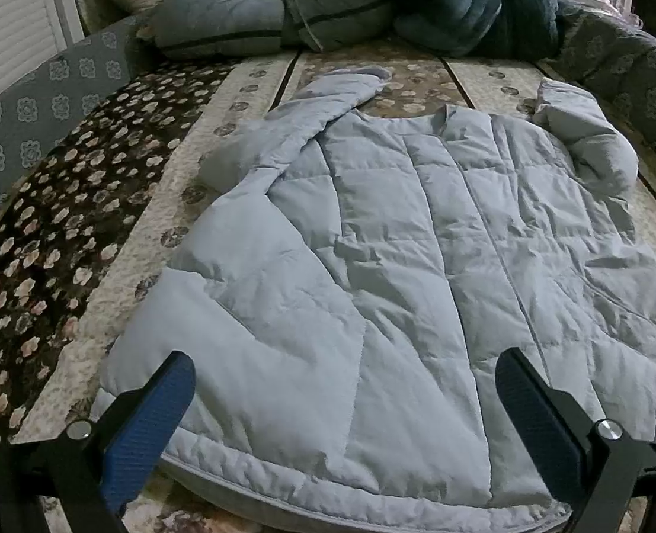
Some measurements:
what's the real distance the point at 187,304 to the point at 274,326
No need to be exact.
7 centimetres
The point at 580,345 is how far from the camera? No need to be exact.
28 centimetres
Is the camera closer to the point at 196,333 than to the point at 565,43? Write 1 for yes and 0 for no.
1
